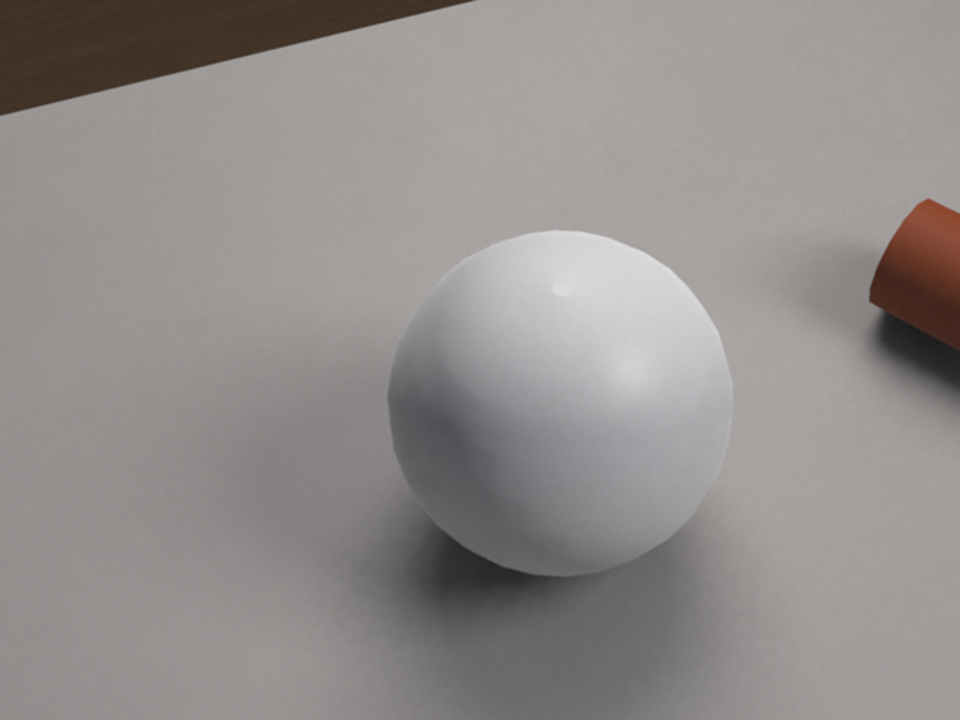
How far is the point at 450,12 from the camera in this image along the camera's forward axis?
1.392 feet

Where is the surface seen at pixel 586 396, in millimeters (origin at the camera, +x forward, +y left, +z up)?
(276, -17, -6)

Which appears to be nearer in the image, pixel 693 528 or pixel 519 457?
pixel 519 457

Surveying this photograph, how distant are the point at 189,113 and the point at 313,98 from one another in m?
0.030

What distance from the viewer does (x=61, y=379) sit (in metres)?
0.353

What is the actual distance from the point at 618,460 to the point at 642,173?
4.91 inches

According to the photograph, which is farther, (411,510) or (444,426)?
(411,510)

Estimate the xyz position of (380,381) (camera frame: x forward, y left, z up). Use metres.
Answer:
(0.351, 0.021, -0.004)

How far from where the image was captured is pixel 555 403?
27.6cm

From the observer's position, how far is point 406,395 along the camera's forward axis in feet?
0.957

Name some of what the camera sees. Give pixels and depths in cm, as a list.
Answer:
- ball (560,403): 27.6 cm

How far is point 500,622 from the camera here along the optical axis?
314 mm

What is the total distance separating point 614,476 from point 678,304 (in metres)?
0.033

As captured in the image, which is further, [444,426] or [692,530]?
[692,530]

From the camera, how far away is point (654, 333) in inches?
11.10

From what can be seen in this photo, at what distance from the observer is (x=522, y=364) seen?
0.909ft

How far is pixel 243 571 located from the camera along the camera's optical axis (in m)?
0.322

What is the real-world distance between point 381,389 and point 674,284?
8.0cm
